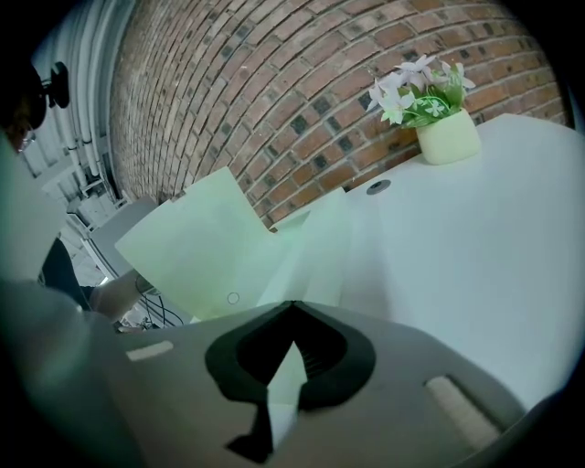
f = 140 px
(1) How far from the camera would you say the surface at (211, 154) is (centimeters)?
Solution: The estimated depth of the surface at (211, 154) from the camera is 45.0 centimeters.
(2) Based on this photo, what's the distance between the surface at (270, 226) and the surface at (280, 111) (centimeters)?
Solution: Measured point to point, the surface at (270, 226) and the surface at (280, 111) are 42.4 centimeters apart.
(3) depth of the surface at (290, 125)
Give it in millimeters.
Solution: The surface at (290, 125) is at a depth of 327 millimeters.
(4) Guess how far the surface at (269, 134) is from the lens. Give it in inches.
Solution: The range from the camera to the surface at (269, 134) is 14.1 inches.
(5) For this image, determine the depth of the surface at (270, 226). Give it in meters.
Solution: From the lens, the surface at (270, 226) is about 0.596 meters away.
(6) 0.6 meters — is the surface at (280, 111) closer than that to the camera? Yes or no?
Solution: yes
